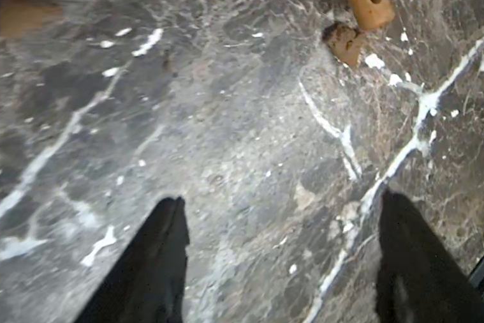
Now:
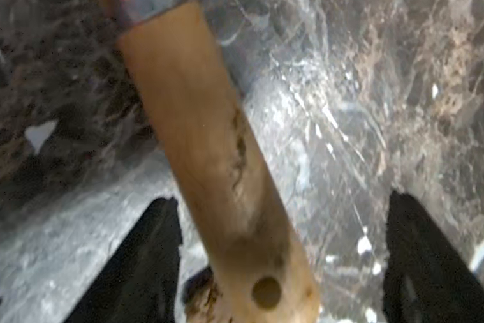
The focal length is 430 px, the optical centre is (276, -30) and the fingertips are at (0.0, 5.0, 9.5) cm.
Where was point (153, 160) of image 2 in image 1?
out of view
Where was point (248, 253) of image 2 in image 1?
out of view
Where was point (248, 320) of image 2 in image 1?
[367, 9]
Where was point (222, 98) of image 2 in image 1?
out of view
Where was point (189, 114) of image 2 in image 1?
out of view
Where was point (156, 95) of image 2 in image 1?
out of view
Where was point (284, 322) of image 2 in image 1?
[382, 10]
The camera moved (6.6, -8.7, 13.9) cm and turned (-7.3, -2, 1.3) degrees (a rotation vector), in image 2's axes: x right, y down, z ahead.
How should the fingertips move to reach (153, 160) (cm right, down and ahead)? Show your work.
Same point in image 1: out of view, so can't triangulate
Estimated depth ≈ 12.2 cm
Right of the camera ≈ -3.5 cm
Down from the camera ≈ 5.1 cm
From the fingertips = (right, down, depth) − fingertips = (-3.5, 5.1, 12.2) − (0.0, 5.0, 9.5) = (-3.5, 0.1, 2.7) cm
Would the fingertips close on that exact spot? no
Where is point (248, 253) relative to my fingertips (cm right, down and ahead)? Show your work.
Same point in image 1: out of view, so can't triangulate
Estimated depth ≈ 9.9 cm
Right of the camera ≈ -0.6 cm
Down from the camera ≈ 6.1 cm
From the fingertips = (right, down, depth) − fingertips = (-0.6, 6.1, 9.9) − (0.0, 5.0, 9.5) = (-0.6, 1.1, 0.4) cm
Would the fingertips close on that exact spot? maybe
